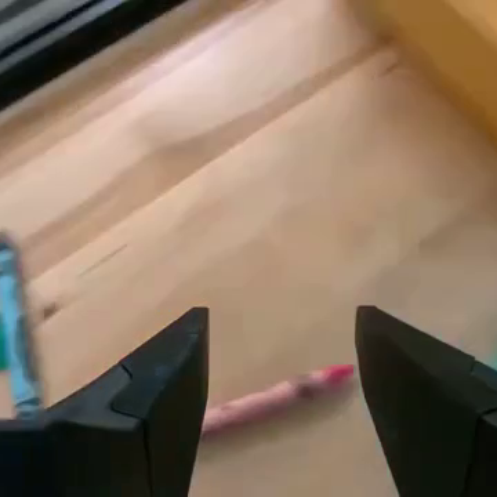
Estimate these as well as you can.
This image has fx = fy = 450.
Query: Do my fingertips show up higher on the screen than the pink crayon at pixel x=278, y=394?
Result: yes
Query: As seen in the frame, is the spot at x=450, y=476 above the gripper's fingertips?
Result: no
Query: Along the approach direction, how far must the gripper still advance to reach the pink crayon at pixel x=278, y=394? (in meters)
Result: 0.043
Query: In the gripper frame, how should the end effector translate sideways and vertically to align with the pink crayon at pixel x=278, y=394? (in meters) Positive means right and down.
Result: (0.002, 0.052)
